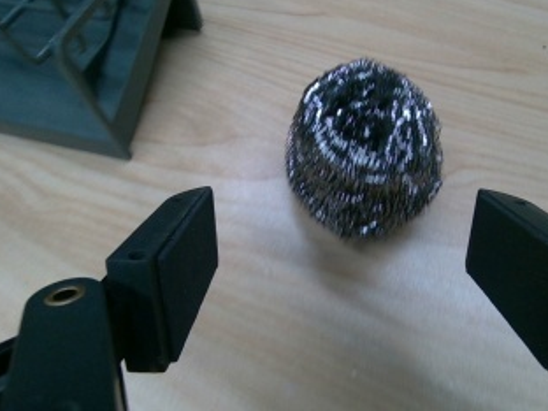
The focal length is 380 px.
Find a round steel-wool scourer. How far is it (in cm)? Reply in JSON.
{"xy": [364, 155], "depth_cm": 11.5}
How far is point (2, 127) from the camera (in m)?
0.176
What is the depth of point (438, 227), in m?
0.153
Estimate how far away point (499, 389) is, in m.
0.125
